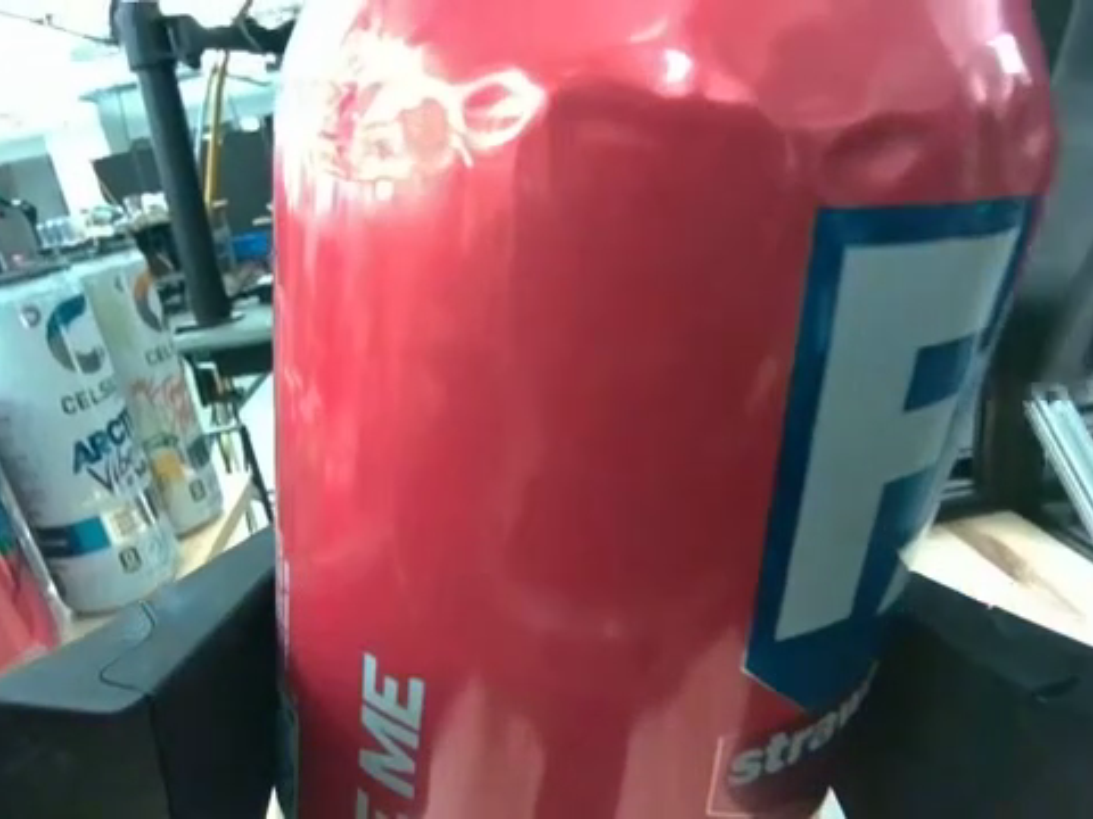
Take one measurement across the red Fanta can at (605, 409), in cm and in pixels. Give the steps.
True size ≈ 5.9 cm
Edge pixels: (276, 409), (971, 409)
Size in pixels = 971 − 276 = 695 px
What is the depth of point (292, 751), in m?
0.08
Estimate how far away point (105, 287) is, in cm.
34.1
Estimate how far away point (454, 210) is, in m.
0.05
